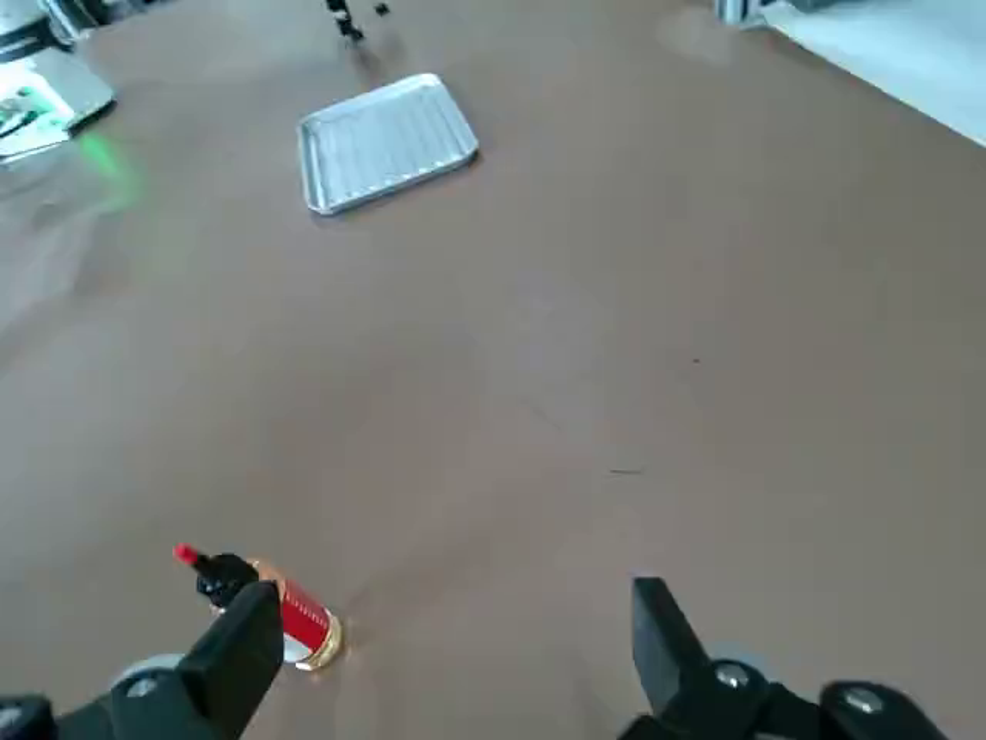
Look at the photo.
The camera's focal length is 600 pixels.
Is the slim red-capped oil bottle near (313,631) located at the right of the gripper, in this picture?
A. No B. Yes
A.
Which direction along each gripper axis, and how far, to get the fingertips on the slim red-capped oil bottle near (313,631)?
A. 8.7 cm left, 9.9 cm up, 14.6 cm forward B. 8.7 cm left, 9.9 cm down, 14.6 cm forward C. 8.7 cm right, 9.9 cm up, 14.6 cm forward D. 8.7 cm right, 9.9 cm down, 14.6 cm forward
B.
